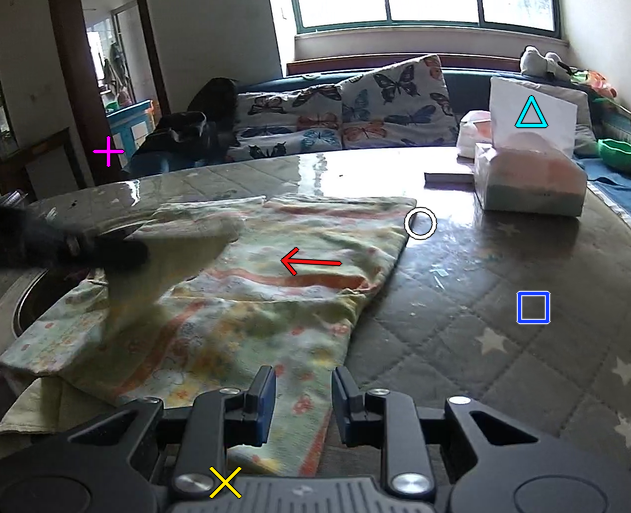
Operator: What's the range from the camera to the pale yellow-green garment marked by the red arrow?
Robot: roughly 32.4 centimetres
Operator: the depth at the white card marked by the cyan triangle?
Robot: roughly 34.9 centimetres
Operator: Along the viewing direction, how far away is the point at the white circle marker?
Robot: roughly 36.6 centimetres
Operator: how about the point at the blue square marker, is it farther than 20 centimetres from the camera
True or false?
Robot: true
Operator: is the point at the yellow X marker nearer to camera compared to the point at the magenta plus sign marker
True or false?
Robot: true
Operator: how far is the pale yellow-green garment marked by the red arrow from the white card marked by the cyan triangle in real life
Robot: roughly 32.8 centimetres
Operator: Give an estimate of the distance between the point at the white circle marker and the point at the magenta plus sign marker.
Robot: roughly 289.6 centimetres
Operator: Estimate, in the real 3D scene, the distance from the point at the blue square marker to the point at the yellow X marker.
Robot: roughly 25.5 centimetres
